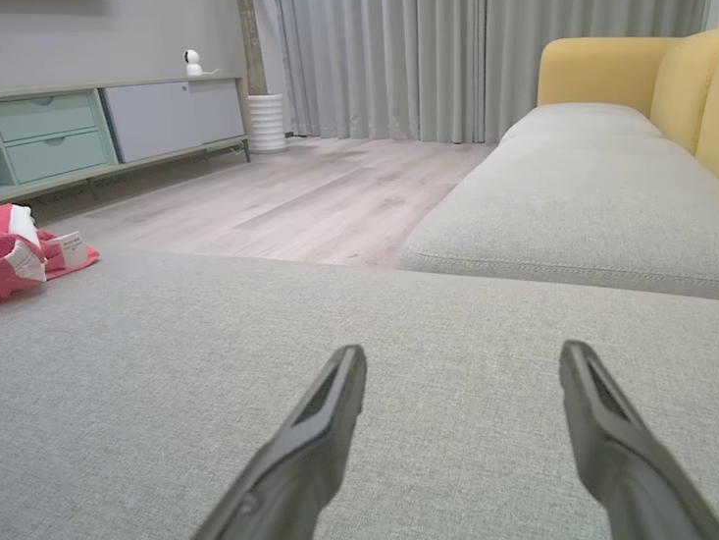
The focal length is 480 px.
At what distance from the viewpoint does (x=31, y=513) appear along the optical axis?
0.242m

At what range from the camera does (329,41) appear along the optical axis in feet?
13.039

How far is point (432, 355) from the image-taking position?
31.0cm

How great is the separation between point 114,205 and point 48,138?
0.373 meters

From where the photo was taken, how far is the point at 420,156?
3247 mm

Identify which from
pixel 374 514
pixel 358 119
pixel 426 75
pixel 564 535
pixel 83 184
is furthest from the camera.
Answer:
pixel 358 119

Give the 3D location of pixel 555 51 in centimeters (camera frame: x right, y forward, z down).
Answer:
(105.0, 256.2, -118.2)

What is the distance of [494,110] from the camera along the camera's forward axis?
3597 mm

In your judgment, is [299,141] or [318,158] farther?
[299,141]

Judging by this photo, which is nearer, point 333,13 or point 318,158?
point 318,158

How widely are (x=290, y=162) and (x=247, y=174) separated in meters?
0.345

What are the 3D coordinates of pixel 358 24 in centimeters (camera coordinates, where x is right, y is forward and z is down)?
(1.2, 382.9, -181.6)

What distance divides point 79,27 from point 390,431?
3003 millimetres

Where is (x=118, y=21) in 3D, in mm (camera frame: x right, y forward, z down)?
(-1204, 2824, -1257)

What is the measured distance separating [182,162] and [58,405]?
330.1 centimetres

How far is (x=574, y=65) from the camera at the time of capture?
8.202ft

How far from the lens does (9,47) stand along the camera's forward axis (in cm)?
237.9

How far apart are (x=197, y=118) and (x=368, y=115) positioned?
1563mm

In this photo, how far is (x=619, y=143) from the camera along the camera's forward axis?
3.762 ft

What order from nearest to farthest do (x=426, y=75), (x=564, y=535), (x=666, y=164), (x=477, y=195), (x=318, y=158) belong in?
1. (x=564, y=535)
2. (x=477, y=195)
3. (x=666, y=164)
4. (x=318, y=158)
5. (x=426, y=75)

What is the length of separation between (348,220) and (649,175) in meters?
1.302

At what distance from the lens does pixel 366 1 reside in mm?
3751

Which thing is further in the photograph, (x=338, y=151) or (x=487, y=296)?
(x=338, y=151)
